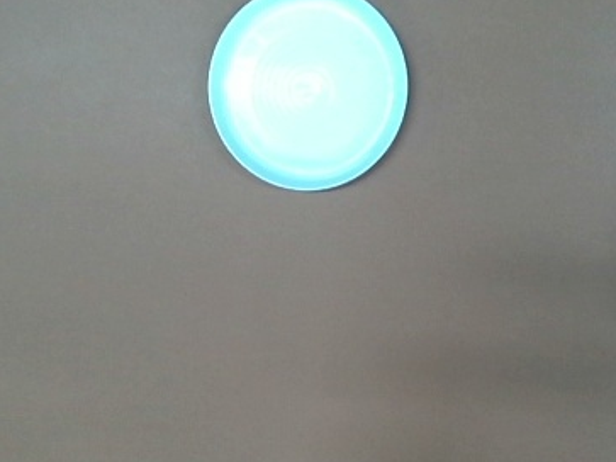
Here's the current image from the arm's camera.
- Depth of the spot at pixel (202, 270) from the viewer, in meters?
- The depth is 0.671 m.
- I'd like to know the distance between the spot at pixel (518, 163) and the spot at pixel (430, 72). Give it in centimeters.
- Just about 11.9 cm.
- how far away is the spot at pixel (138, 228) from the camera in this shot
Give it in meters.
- Somewhere near 0.673 m.
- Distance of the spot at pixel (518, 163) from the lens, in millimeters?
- Roughly 623 mm.
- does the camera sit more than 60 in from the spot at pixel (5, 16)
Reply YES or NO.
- NO
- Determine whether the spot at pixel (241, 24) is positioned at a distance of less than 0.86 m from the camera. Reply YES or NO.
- YES
